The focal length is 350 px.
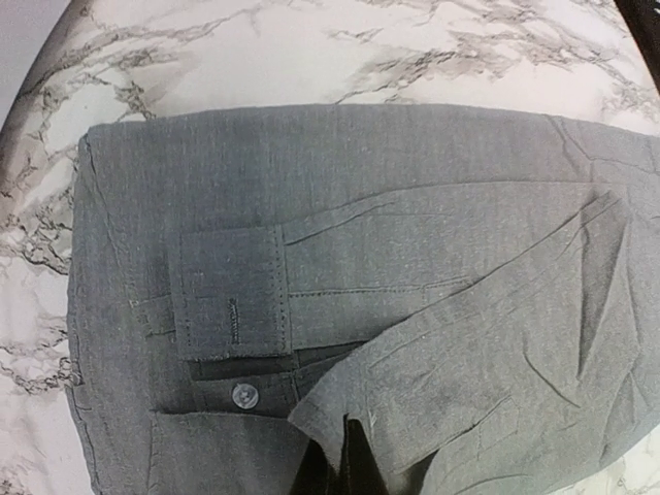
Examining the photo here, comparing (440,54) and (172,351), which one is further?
(440,54)

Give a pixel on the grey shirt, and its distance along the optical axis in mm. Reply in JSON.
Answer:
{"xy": [413, 228], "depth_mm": 167}

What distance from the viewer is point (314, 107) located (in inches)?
6.66

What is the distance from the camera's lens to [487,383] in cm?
16.3

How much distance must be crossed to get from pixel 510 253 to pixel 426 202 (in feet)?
0.186

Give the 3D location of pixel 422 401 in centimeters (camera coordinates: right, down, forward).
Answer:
(4.2, 7.2, 15.6)

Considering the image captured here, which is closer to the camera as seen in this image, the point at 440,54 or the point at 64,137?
the point at 64,137

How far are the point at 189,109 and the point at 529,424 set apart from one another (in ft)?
0.858

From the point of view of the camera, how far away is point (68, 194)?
15.1 cm

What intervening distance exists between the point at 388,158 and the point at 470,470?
0.177 m

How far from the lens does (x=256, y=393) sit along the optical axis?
0.478 feet

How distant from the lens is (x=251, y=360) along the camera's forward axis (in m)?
0.147

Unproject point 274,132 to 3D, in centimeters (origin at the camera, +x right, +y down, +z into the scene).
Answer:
(-3.1, -6.1, 16.5)

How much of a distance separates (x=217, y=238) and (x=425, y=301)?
10.3 centimetres

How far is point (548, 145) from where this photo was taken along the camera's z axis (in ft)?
0.608

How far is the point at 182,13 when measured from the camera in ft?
0.560

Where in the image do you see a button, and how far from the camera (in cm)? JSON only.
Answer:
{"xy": [244, 395], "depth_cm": 14.5}

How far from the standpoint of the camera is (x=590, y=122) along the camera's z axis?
0.197m

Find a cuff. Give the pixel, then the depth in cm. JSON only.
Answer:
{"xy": [229, 293], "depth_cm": 14.9}

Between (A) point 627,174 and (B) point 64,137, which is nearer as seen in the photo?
(B) point 64,137
